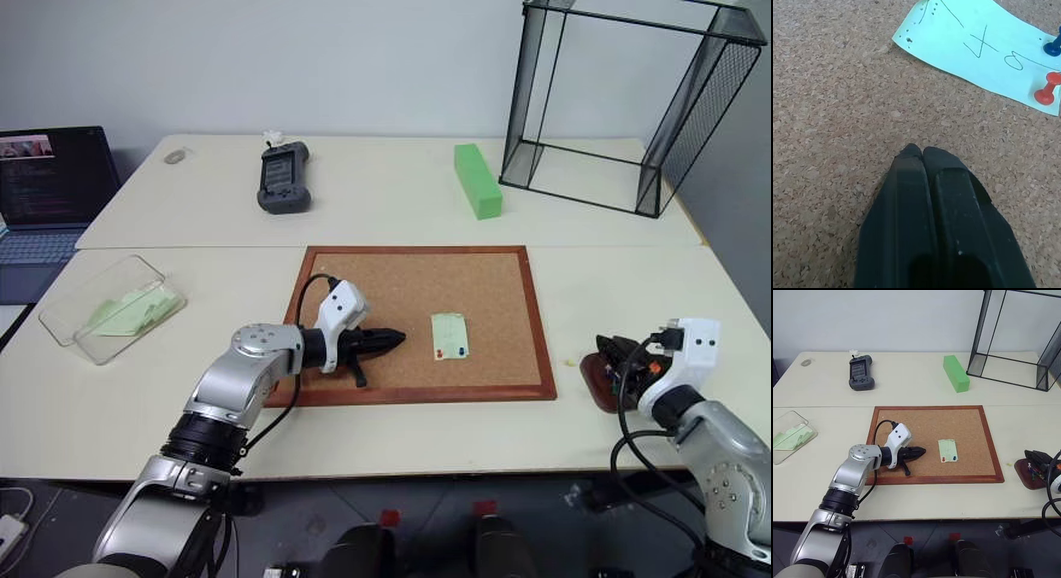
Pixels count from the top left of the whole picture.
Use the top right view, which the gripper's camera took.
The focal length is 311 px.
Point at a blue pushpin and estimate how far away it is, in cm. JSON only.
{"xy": [1055, 42], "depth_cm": 14.3}
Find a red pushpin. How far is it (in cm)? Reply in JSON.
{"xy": [1048, 89], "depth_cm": 12.6}
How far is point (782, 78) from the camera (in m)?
0.12
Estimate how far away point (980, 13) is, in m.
0.15
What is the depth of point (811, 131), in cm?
11.0
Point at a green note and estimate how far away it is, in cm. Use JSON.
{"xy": [984, 40], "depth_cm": 14.6}
